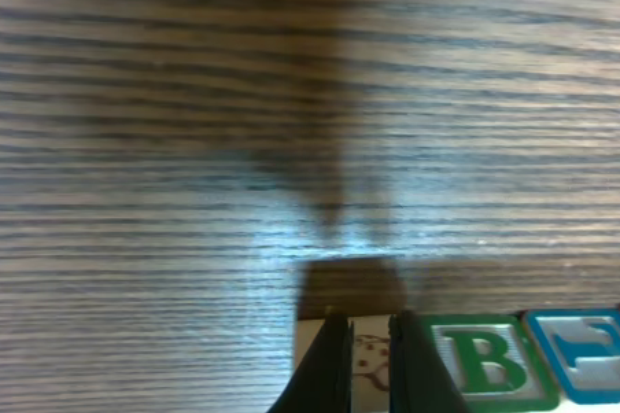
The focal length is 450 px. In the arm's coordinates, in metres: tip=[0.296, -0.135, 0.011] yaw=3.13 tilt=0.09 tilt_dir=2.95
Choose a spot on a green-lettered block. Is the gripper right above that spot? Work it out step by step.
Green-lettered block: at (483, 343)
Where the gripper would land: (354, 273)
Offset right in the image: about 0.033 m
Offset up in the image: about -0.018 m
Image right, in the arm's axes = (cos(yaw), sin(yaw)) = (cos(3.13), sin(3.13)) = (-1.000, 0.012)
Image up, in the arm's axes = (-sin(yaw), cos(yaw)) = (-0.012, -1.000)
Move = offset right * image right + offset up * image up = 0.033 * (-1.000, 0.012) + (-0.018) * (-0.012, -1.000) = (-0.033, 0.018) m
Goal = tip + move = (0.296, -0.135) + (-0.033, 0.018) = (0.263, -0.117) m
Length of the move = sqrt((-0.033)^2 + 0.018^2) = 0.038 m
Lined up (within 0.02 m)? 0.038 >= 0.02, so no
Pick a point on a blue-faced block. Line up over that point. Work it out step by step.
Blue-faced block: at (608, 371)
Where the gripper would land: (354, 273)
Offset right in the image: about 0.061 m
Offset up in the image: about -0.018 m
Image right, in the arm's axes = (cos(yaw), sin(yaw)) = (cos(3.13), sin(3.13)) = (-1.000, 0.012)
Image up, in the arm's axes = (-sin(yaw), cos(yaw)) = (-0.012, -1.000)
Move = offset right * image right + offset up * image up = 0.061 * (-1.000, 0.012) + (-0.018) * (-0.012, -1.000) = (-0.061, 0.019) m
Goal = tip + move = (0.296, -0.135) + (-0.061, 0.019) = (0.235, -0.116) m
Length of the move = sqrt((-0.061)^2 + 0.019^2) = 0.064 m
Lined up before the move (within 0.02 m)? 0.064 >= 0.02, so no
